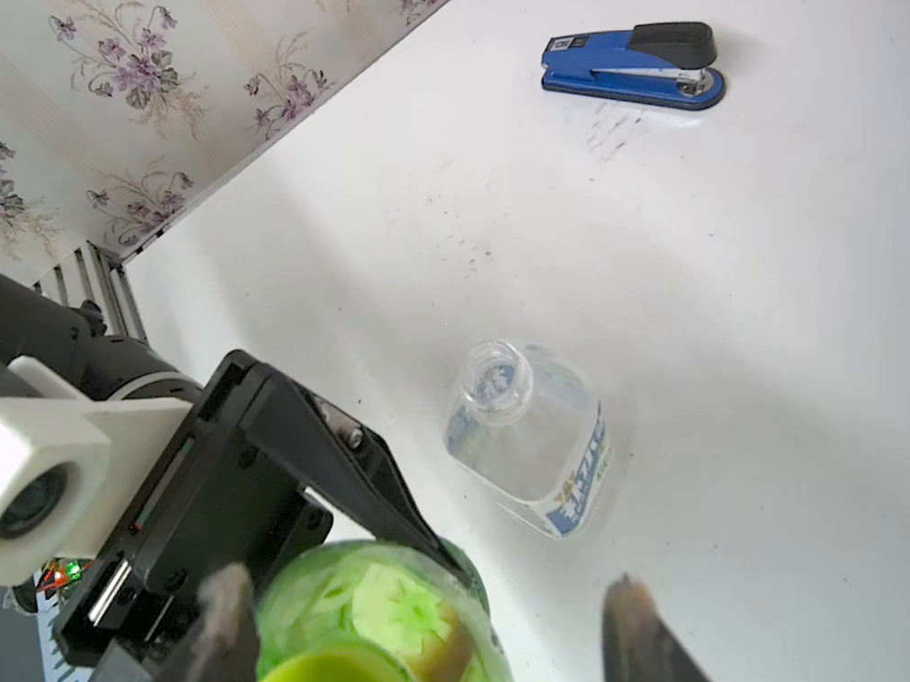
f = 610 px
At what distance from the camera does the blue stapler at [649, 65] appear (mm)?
501 mm.
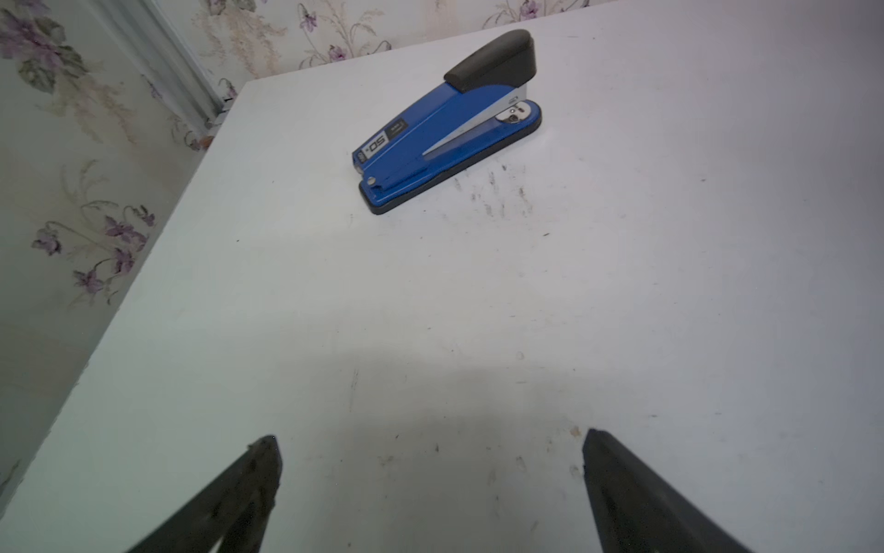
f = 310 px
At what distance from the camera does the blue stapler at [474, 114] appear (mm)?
206 mm.
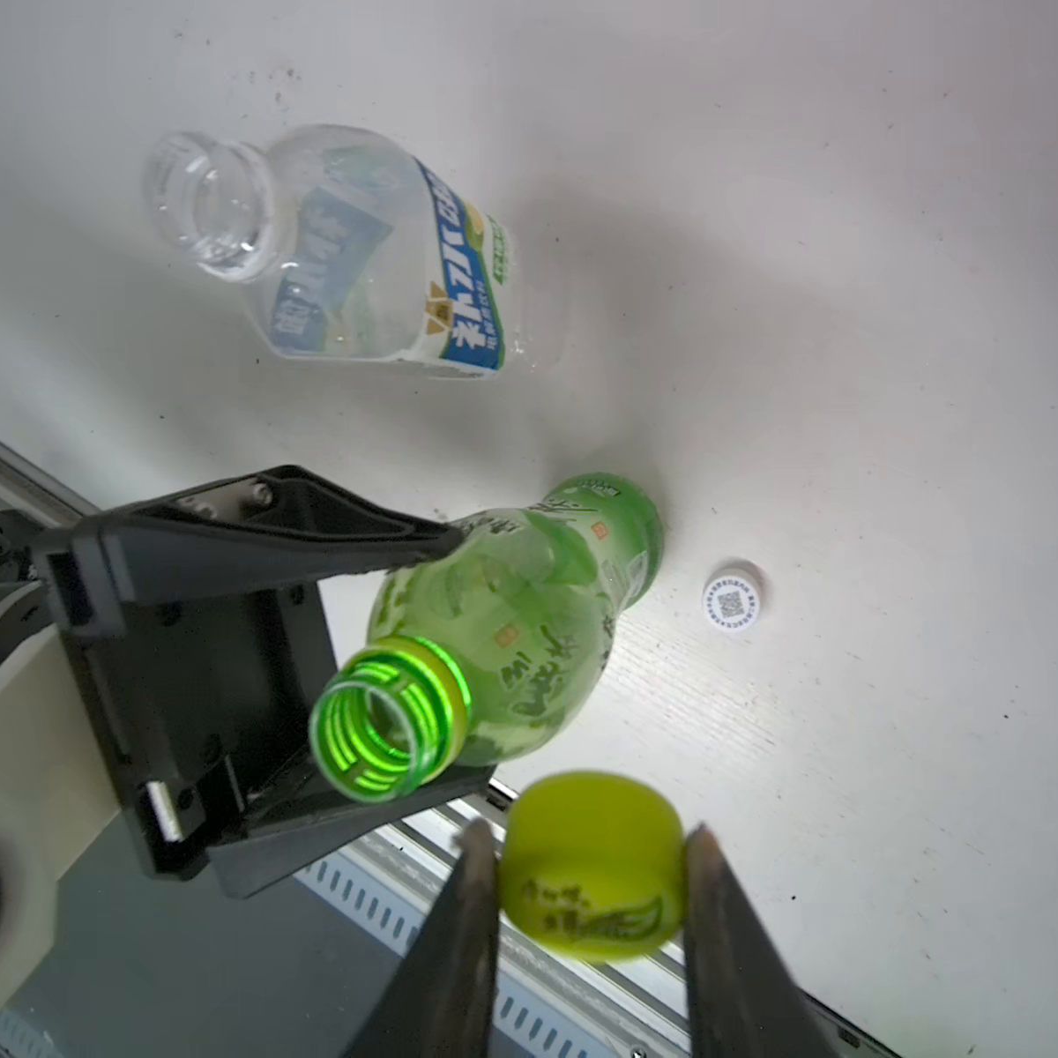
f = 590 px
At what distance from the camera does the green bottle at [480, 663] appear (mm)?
139 mm.
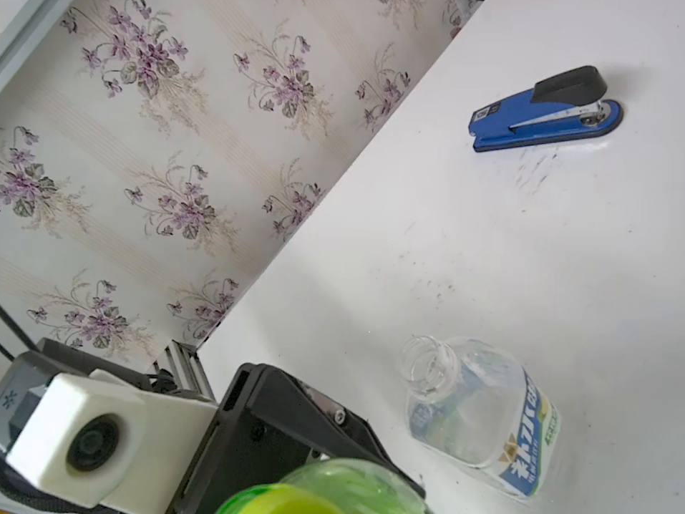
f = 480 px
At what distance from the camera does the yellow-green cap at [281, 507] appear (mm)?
100 mm.
